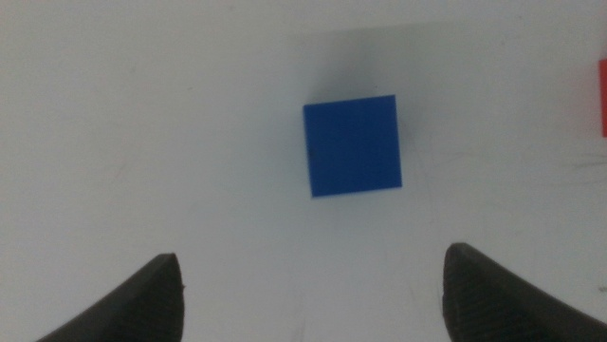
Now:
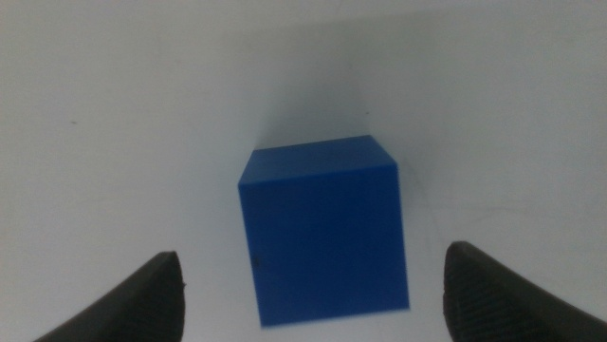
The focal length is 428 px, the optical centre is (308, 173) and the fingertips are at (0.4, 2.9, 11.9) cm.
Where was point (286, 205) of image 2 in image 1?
[331, 118]
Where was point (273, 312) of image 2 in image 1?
[320, 184]
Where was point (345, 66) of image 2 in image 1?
[363, 57]
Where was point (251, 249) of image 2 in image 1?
[308, 145]
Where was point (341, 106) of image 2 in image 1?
[360, 81]
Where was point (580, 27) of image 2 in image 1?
[509, 35]
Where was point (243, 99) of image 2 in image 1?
[298, 75]
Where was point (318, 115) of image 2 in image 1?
[345, 86]
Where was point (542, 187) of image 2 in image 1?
[491, 139]
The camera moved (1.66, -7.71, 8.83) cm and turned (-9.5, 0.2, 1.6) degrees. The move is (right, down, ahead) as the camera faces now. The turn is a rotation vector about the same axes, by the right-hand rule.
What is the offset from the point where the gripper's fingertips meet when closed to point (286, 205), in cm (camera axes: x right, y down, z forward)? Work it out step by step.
In image 1: (331, 118)
Lens distortion: small
Without the rotation = (331, 118) rotated by (9.5, -0.2, -1.6) degrees = (328, 43)
Shift in y = 43 − 205 = -162 px
Pixels from centre = 43 − 173 = -130 px
Depth = (focal length × move down − pixels from centre × move ahead) / shift = (428 × (-7.71) − (-130) × 8.83) / (-162) = (-3299.88 − (-1147.9)) / (-162) = -2151.98 / (-162) = 13.3 cm
Right of the camera = (x − centre x) × depth / focal length = (286 − 308) × 13.3 / 428 = -0.7 cm
Down from the camera = (y − centre y) × depth / focal length = (205 − 173) × 13.3 / 428 = 1.0 cm
From the fingertips = (right, down, depth) − fingertips = (-0.7, 1.0, 13.3) − (0.4, 2.9, 11.9) = (-1.1, -1.9, 1.4) cm
Is that point where the fingertips would close? no
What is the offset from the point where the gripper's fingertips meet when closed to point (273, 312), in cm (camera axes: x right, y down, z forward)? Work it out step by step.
In image 1: (320, 184)
Lens distortion: small
Without the rotation = (320, 184) rotated by (9.5, -0.2, -1.6) degrees = (318, 112)
Shift in y = 112 − 312 = -200 px
Pixels from centre = 112 − 173 = -61 px
Depth = (focal length × move down − pixels from centre × move ahead) / shift = (428 × (-7.71) − (-61) × 8.83) / (-200) = (-3299.88 − (-538.63)) / (-200) = -2761.25 / (-200) = 13.8 cm
Right of the camera = (x − centre x) × depth / focal length = (273 − 308) × 13.8 / 428 = -1.1 cm
Down from the camera = (y − centre y) × depth / focal length = (312 − 173) × 13.8 / 428 = 4.5 cm
From the fingertips = (right, down, depth) − fingertips = (-1.1, 4.5, 13.8) − (0.4, 2.9, 11.9) = (-1.5, 1.6, 1.9) cm
Is that point where the fingertips would close? no
